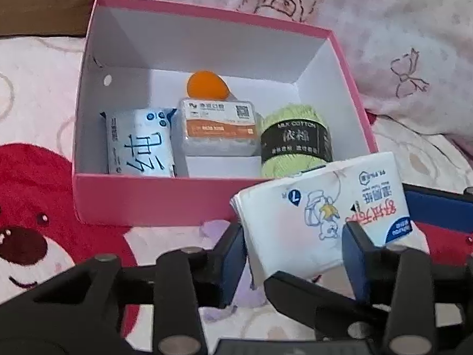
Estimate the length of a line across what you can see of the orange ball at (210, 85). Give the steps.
Real size ≈ 4.8 cm
Opposite edges: (187, 84), (227, 86)
Apparent size = √((227 - 187)² + (86 - 84)²) = 40 px
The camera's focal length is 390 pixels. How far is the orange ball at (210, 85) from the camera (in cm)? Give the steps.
Depth = focal length · real size / apparent size = 390 · 4.8 / 40 = 46.8 cm
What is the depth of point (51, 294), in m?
0.07
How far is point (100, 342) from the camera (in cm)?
5.7
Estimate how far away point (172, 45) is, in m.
0.44
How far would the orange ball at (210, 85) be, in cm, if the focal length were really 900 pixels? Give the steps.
Depth = focal length · real size / apparent size = 900 · 4.8 / 40 = 108.0 cm
